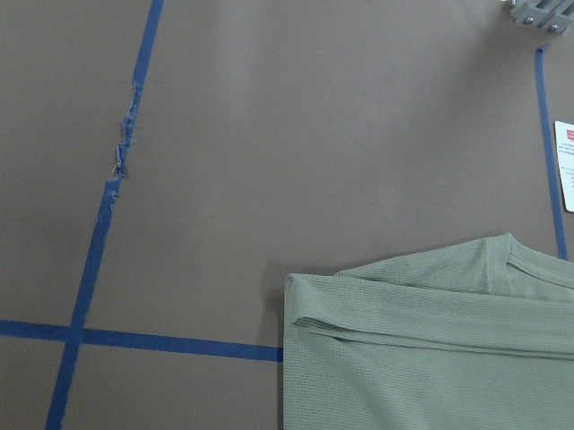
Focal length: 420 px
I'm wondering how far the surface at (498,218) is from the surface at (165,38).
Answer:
Approx. 336 mm.
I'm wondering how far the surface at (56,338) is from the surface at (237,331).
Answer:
Approx. 120 mm.
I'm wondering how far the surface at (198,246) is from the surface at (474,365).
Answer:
Approx. 235 mm.
